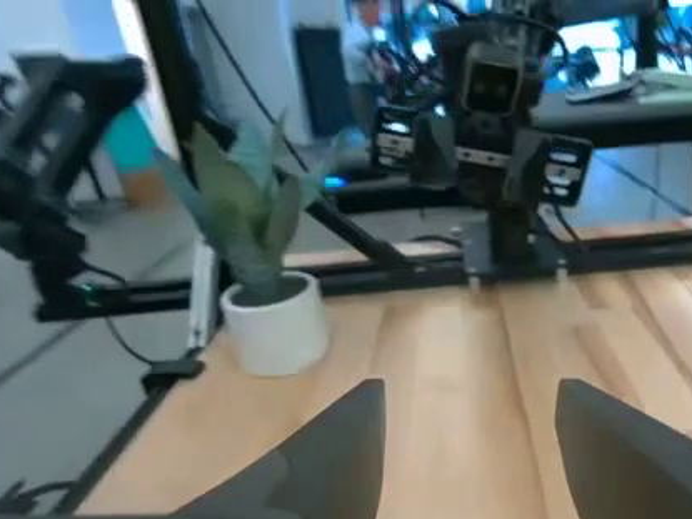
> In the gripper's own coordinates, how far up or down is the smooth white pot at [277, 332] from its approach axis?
down 0.150 meters
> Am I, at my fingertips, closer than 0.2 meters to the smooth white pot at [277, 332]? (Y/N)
N
